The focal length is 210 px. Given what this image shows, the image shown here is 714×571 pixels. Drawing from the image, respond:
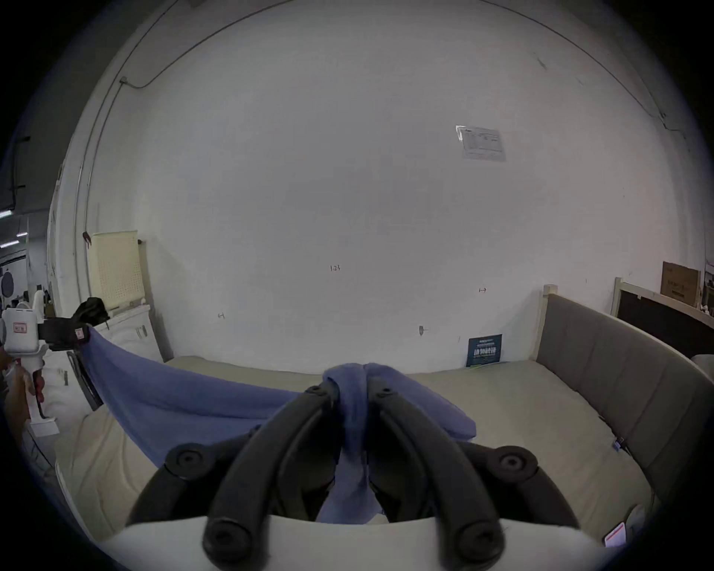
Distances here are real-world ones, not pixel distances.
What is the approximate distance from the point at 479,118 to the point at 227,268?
4.492ft

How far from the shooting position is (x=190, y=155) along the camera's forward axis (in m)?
0.783

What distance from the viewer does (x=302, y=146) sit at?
74.7 centimetres

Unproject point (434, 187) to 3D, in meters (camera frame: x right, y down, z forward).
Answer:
(0.302, -0.387, 0.740)

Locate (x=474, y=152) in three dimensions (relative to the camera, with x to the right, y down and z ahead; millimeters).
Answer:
(493, -564, 686)

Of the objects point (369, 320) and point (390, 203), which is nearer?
point (390, 203)

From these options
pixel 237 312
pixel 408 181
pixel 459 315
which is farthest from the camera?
pixel 237 312

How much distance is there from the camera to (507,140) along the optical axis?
64.7 cm

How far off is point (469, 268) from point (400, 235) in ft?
1.046

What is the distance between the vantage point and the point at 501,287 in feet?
2.558

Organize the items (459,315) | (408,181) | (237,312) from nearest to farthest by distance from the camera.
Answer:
(408,181), (459,315), (237,312)

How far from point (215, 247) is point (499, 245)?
4.274 feet

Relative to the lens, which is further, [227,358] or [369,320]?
[227,358]

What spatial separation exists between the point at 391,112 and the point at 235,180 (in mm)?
757

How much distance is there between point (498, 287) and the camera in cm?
78.1

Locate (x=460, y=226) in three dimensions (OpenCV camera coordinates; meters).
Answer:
(0.412, -0.236, 0.759)

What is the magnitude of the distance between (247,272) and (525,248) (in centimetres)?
126.0

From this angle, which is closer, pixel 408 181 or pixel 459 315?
pixel 408 181

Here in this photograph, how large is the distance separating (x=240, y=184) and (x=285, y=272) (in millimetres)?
471

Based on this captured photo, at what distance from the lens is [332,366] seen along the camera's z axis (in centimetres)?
91.5

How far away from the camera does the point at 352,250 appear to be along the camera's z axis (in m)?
0.818

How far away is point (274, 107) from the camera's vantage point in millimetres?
708

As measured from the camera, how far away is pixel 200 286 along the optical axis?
3.049 feet
